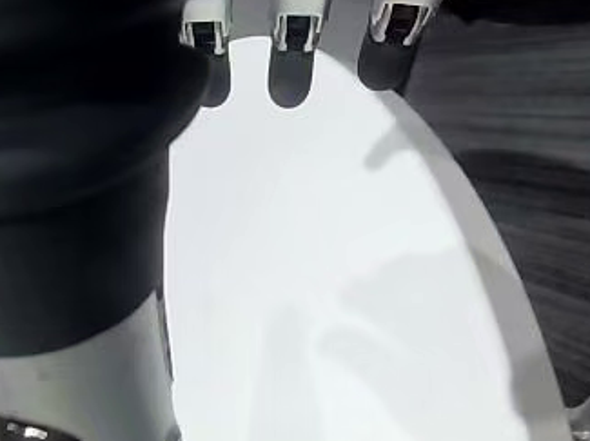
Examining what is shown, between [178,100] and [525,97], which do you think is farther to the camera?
[525,97]

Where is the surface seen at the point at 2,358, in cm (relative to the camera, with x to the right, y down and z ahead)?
(-3.4, 1.6, 6.2)

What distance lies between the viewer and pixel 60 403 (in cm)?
6.5

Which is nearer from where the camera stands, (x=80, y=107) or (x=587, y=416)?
(x=80, y=107)

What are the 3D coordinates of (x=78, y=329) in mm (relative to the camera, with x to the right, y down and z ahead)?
(-26, 13, 63)

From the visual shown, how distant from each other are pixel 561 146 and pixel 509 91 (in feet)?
0.39

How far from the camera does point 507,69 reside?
861 mm

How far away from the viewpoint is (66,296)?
0.06 m

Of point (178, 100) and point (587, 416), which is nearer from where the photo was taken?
point (178, 100)

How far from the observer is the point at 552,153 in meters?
0.79

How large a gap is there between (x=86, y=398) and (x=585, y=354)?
776 millimetres

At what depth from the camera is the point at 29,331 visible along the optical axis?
0.198 ft

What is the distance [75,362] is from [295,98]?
15.0 centimetres

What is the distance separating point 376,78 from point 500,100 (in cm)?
74.0

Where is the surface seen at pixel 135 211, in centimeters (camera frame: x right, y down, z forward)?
(-1.9, -0.1, 6.3)

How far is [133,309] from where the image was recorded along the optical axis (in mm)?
69

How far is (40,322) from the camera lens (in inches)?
2.38

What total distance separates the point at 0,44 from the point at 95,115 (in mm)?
11

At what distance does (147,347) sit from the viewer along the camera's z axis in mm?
73

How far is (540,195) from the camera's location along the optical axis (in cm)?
80.3
